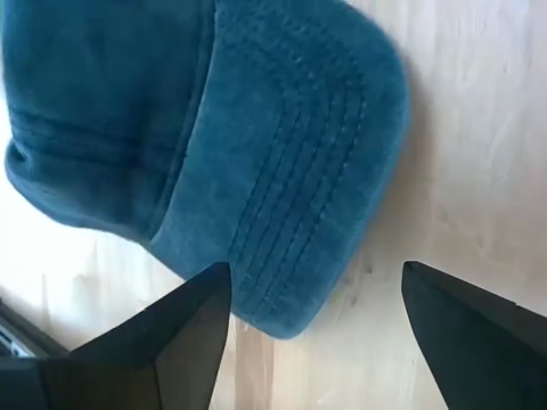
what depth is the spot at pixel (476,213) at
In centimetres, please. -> 13.0 cm.
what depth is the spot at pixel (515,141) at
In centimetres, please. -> 12.0 cm.
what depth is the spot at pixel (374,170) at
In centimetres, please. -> 12.3 cm.
